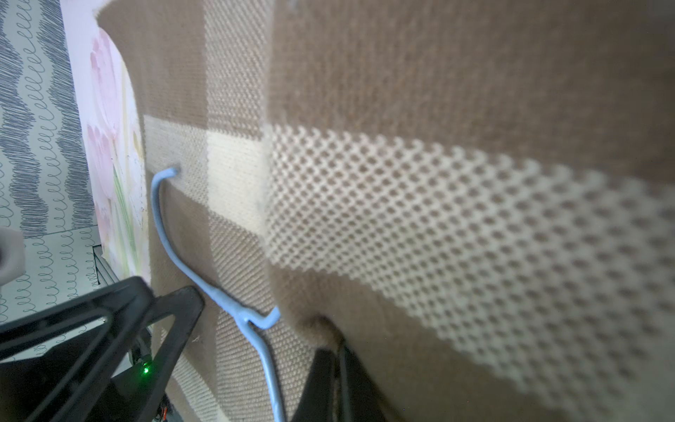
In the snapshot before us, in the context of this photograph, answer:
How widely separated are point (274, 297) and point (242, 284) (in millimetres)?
26

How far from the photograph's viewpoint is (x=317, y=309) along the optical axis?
78mm

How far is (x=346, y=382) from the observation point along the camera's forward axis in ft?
0.219

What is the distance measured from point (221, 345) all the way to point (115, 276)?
0.403m

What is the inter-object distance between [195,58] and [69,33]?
0.403 metres

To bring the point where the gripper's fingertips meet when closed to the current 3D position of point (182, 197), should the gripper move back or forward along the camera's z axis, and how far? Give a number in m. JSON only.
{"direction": "forward", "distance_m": 0.027}

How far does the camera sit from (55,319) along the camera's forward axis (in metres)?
0.089

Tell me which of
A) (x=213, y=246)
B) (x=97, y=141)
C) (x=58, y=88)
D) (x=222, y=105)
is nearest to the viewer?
(x=222, y=105)

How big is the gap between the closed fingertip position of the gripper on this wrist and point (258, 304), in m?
0.036

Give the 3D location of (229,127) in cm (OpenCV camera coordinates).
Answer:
(-3.9, -2.8, 8.9)

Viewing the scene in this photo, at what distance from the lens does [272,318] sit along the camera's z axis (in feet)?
0.318

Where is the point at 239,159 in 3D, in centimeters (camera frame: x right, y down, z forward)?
(-3.6, -1.7, 8.9)

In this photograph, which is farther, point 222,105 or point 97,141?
point 97,141

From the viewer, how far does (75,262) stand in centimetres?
44.4

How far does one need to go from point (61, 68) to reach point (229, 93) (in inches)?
20.05

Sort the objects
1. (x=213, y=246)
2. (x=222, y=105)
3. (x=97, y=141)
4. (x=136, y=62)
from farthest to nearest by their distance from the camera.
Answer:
(x=97, y=141) > (x=136, y=62) > (x=213, y=246) > (x=222, y=105)

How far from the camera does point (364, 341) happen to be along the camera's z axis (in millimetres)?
70

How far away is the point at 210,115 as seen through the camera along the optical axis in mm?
95

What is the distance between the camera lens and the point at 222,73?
0.087 m

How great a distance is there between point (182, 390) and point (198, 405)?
2.3 centimetres

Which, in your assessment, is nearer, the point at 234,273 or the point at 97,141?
the point at 234,273

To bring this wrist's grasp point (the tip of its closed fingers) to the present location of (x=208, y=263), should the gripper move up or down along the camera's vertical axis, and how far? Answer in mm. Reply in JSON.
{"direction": "up", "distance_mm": 24}

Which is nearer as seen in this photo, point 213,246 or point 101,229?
point 213,246

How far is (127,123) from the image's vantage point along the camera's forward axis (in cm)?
24.2

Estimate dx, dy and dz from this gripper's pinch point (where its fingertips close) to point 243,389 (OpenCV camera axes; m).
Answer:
(-0.048, 0.038, 0.027)

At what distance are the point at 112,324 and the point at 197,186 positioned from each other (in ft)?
0.193

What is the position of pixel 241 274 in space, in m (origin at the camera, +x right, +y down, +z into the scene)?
(-0.040, 0.028, 0.103)
